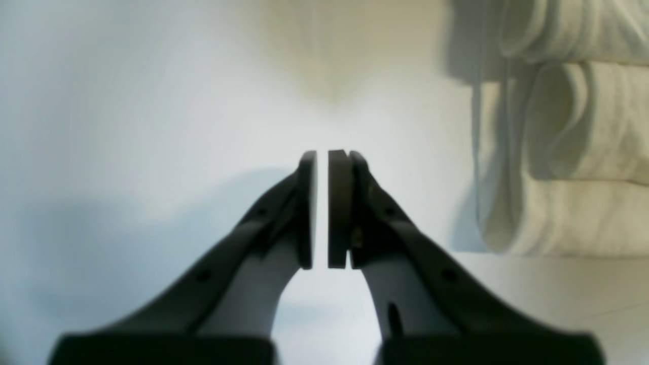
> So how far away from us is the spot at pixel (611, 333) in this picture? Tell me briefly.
Roughly 145 millimeters from the viewpoint.
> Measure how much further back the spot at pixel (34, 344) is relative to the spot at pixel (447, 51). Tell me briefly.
About 99 millimeters further away.
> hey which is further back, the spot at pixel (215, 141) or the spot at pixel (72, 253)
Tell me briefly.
The spot at pixel (72, 253), by depth.
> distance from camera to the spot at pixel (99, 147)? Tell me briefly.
The depth is 176 millimeters.
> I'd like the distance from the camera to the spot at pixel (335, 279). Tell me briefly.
Its depth is about 161 millimeters.
